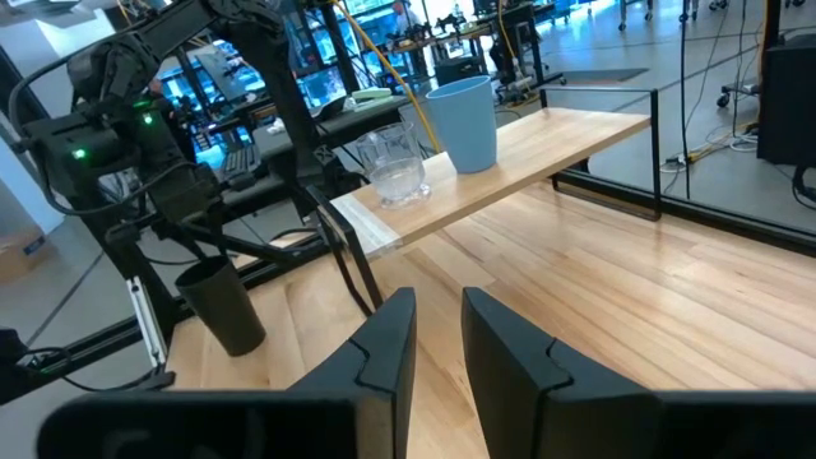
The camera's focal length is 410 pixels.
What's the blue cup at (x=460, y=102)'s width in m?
~0.072 m

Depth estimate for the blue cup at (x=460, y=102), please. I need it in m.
~0.475 m

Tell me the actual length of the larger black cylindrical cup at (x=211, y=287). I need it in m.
~0.144 m

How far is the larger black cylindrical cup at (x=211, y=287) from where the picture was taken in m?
~0.542 m

